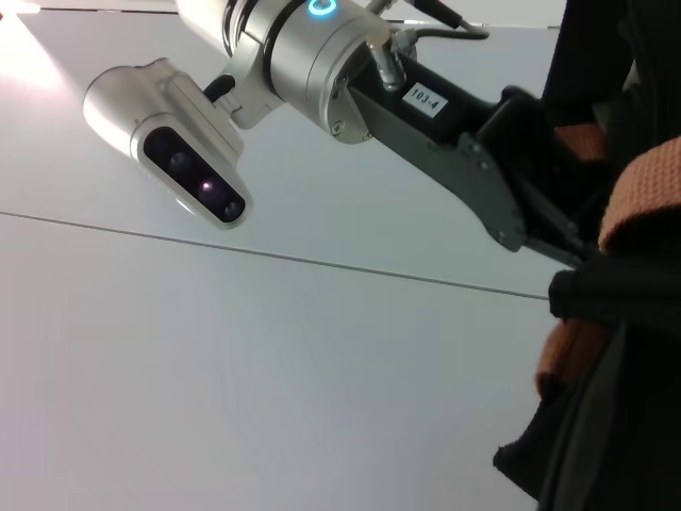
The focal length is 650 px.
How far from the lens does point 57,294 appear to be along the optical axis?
0.704 meters

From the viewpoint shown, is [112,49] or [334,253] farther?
[112,49]

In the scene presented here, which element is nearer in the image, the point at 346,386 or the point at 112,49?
the point at 346,386

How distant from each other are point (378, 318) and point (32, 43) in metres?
0.678

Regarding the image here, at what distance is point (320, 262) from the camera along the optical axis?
26.48 inches

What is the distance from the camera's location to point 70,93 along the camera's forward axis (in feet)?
2.855

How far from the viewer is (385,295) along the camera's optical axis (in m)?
0.641

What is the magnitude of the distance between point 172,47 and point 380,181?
0.376 meters

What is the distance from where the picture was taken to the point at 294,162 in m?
0.747

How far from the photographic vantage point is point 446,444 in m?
0.557

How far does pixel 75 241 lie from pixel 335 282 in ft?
1.014

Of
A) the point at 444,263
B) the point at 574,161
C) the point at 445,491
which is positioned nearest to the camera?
the point at 574,161

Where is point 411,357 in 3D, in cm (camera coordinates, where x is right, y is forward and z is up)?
(7.3, 60.3, -9.2)

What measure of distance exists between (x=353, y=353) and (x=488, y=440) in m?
0.143

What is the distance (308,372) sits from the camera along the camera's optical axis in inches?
24.11

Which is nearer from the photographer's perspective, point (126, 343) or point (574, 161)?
point (574, 161)

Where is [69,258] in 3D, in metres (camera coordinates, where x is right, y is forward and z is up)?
(-0.294, 0.729, 0.000)

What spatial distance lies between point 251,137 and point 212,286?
7.97 inches

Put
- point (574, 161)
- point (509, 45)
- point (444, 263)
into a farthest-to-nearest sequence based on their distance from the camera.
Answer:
point (509, 45) > point (444, 263) > point (574, 161)

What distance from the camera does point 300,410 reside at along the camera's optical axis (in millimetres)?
594

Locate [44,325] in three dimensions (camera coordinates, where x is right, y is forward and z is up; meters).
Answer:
(-0.303, 0.685, -0.070)

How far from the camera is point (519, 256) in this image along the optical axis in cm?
63.7

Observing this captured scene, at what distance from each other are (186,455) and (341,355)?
0.166m
